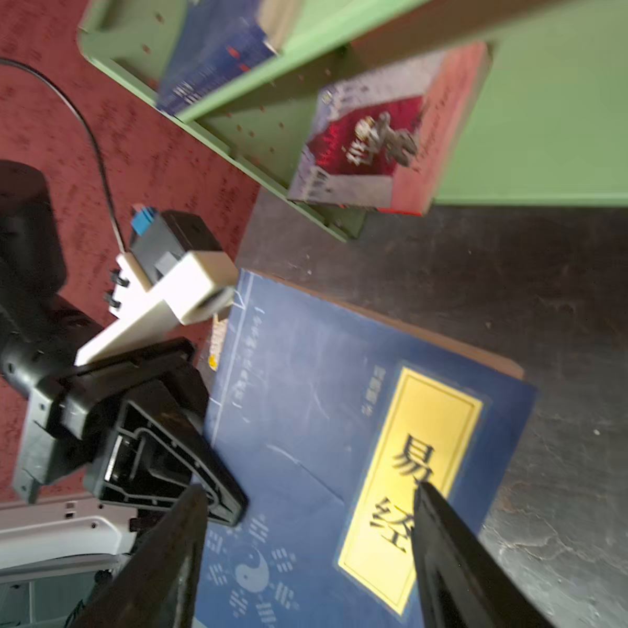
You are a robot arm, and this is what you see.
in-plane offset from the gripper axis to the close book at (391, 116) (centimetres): right 8 and up 9
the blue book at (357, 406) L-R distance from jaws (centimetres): right 2
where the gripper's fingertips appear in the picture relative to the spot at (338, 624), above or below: above
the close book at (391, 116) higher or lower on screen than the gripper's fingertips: higher
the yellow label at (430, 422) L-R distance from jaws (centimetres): right 5
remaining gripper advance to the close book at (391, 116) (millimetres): 305
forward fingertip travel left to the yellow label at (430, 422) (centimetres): 4
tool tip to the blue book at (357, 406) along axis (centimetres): 5
